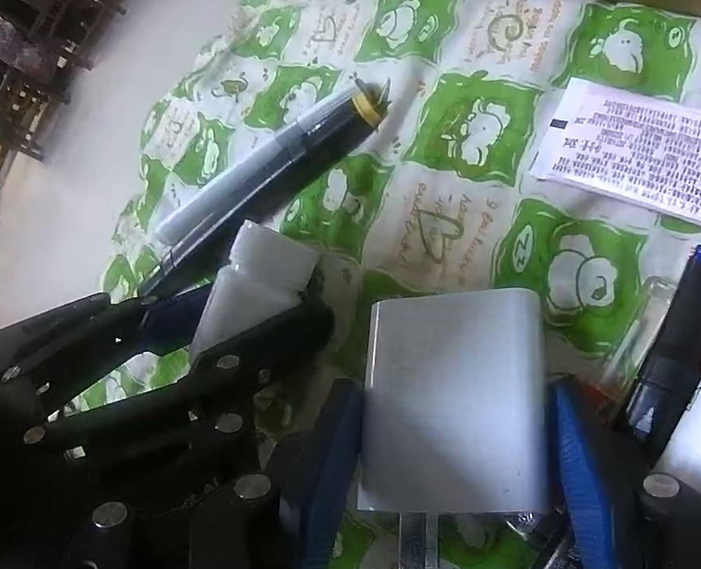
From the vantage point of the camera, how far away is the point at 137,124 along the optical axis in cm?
166.7

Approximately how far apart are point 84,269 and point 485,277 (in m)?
1.877

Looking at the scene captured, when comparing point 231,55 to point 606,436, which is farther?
point 231,55

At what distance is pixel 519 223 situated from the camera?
0.138 m

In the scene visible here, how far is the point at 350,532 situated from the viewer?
0.147 m

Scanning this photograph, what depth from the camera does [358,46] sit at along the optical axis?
0.197 m

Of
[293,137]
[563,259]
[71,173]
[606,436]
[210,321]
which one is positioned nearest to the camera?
[606,436]

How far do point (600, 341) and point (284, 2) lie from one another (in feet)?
0.794

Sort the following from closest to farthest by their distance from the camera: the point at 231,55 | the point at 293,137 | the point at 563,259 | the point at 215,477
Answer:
the point at 215,477, the point at 563,259, the point at 293,137, the point at 231,55

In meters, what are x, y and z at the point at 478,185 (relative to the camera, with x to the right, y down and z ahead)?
(0.040, -0.031, 0.150)

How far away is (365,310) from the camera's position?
16.5 cm

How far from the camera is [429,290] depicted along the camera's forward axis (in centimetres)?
15.2

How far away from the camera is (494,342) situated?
0.109 metres

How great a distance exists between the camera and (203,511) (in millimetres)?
73

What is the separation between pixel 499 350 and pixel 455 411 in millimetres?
17

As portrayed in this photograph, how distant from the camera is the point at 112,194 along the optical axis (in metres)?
1.666

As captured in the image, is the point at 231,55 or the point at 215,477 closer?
the point at 215,477

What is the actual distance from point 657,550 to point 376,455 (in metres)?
0.068

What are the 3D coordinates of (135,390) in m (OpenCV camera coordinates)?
(-0.108, 0.052, 0.225)

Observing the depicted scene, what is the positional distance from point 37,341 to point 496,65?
0.187 metres

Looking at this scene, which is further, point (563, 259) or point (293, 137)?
point (293, 137)

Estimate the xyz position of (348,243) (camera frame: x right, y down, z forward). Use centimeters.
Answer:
(-0.1, -1.5, 17.5)

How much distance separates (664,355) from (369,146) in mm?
125
